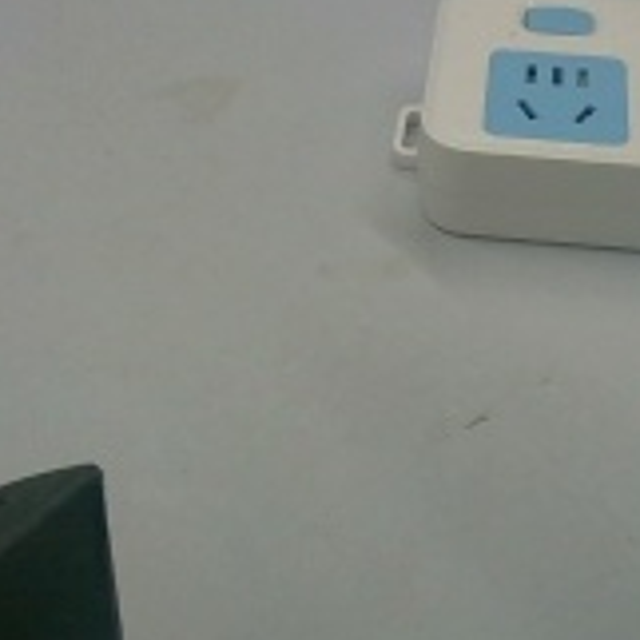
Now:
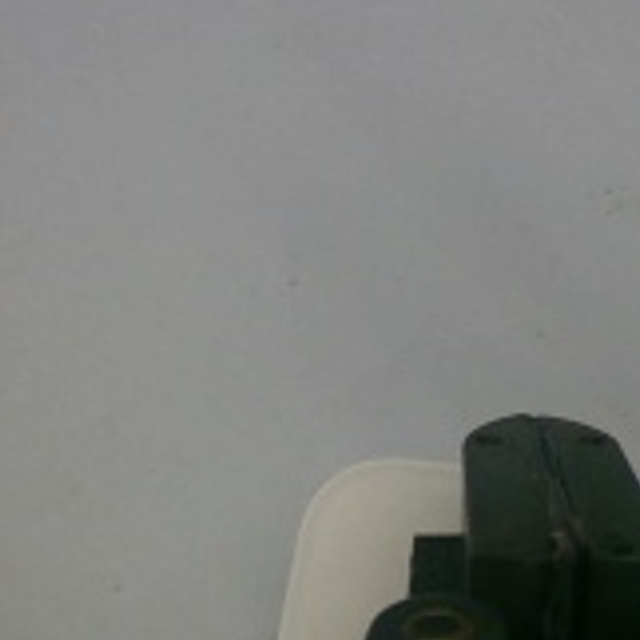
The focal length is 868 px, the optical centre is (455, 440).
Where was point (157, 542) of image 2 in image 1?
[340, 84]
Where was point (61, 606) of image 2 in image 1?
[288, 106]
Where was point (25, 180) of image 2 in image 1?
out of view
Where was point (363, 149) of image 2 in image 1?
out of view
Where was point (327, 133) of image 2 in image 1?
out of view
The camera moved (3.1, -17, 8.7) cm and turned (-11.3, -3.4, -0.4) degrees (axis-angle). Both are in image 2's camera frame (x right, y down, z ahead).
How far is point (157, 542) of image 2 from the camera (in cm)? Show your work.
In image 1: (340, 84)
Lens distortion: small
With the camera's turn undone = (340, 84) rotated by (11.3, 3.4, 0.4) degrees = (386, -134)
Parallax in y = -134 - 542 = -676 px
Pixels from centre = -134 - 440 = -574 px
Depth = (focal length * move down - pixels from centre * move ahead) / parallax = (868 * (-17) - (-574) * 8.7) / (-676) = (-14756 - (-4993.8)) / (-676) = -9762.2 / (-676) = 14.4 cm
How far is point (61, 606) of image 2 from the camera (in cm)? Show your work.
In image 1: (288, 106)
Lens distortion: small
With the camera's turn undone = (288, 106) rotated by (11.3, 3.4, 0.4) degrees = (330, -106)
Parallax in y = -106 - 606 = -712 px
Pixels from centre = -106 - 440 = -546 px
Depth = (focal length * move down - pixels from centre * move ahead) / parallax = (868 * (-17) - (-546) * 8.7) / (-712) = (-14756 - (-4750.2)) / (-712) = -10005.8 / (-712) = 14.1 cm
